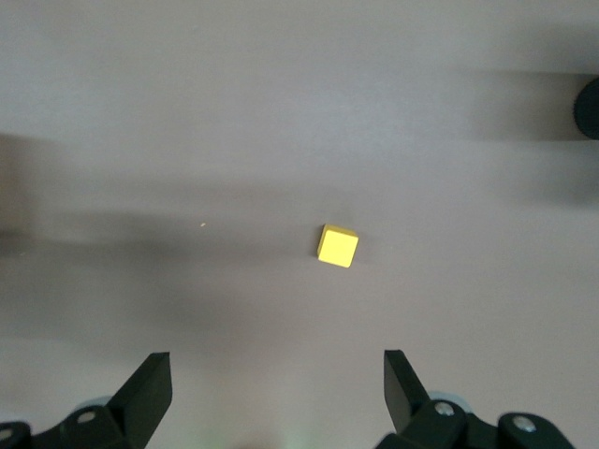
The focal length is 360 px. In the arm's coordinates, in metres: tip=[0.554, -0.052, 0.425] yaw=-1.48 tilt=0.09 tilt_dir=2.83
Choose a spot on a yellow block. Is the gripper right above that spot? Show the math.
Yellow block: pixel (337, 246)
Going straight down, the gripper lands at: (301, 211)
Gap right in the image ≈ 0.055 m
Gap up in the image ≈ -0.046 m
Image right, in the arm's axes = (cos(yaw), sin(yaw)) = (cos(-1.48), sin(-1.48)) = (0.091, -0.996)
Image up, in the arm's axes = (-sin(yaw), cos(yaw)) = (0.996, 0.091)
Move = gap right × image right + gap up × image up = 0.055 × (0.091, -0.996) + (-0.046) × (0.996, 0.091) = (-0.041, -0.059) m
Target = tip + move = (0.554, -0.052) + (-0.041, -0.059) = (0.513, -0.111) m
Length of the move = √((-0.041)² + (-0.059)²) = 0.072 m
Lined up (within 0.02 m)? 0.072 ≥ 0.02, so no
